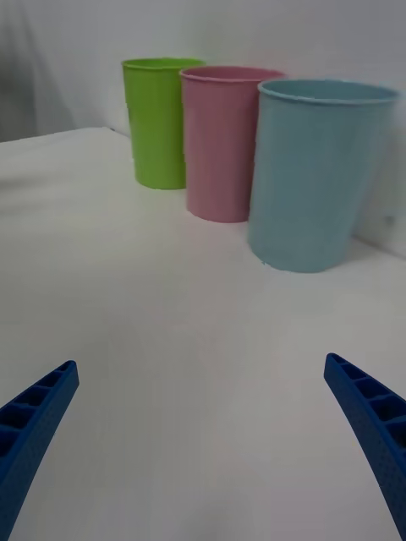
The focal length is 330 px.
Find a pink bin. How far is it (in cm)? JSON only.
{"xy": [224, 144], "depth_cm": 50.0}
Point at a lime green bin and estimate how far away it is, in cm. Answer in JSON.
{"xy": [157, 123], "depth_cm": 61.2}
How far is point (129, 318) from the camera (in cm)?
39.5
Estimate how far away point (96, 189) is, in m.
0.688
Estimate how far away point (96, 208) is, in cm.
62.1
